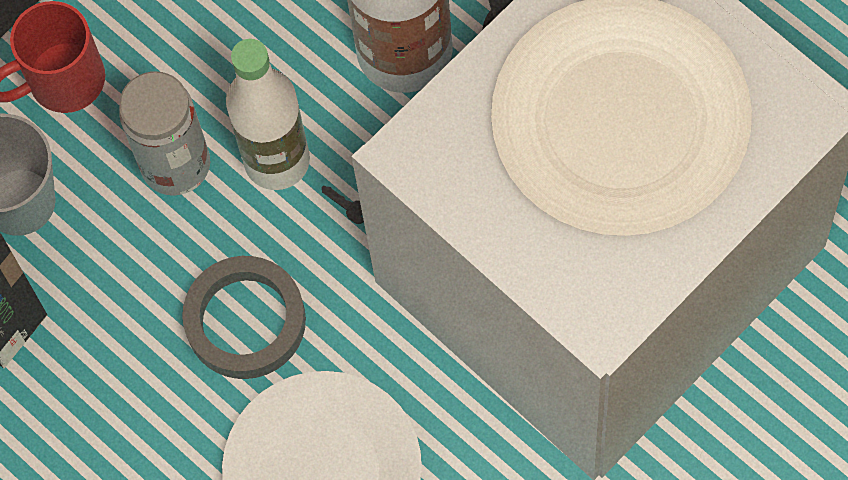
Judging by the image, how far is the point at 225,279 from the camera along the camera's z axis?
7.620ft

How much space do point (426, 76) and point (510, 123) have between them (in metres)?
0.345

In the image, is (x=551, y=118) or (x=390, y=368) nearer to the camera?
(x=551, y=118)

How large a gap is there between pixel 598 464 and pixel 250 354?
31.7 centimetres

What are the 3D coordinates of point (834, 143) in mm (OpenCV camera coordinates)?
(316, -74, 2034)

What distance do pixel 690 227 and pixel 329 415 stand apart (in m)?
0.426

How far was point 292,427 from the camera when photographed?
228.7 cm

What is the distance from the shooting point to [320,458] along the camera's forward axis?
7.467 feet

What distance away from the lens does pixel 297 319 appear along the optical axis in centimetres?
229.9

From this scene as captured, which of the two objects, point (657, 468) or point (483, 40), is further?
point (657, 468)

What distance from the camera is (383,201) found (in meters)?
2.080

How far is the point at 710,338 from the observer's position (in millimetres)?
2200

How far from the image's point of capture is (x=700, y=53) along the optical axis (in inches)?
80.76

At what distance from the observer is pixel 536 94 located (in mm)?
2050

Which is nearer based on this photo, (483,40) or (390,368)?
(483,40)

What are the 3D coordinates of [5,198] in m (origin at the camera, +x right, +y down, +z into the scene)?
(-0.376, -0.037, 2.370)

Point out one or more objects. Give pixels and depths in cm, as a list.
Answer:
- key [346,204]: 235.5 cm
- jar [164,133]: 223.5 cm

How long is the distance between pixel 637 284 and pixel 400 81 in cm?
44.5
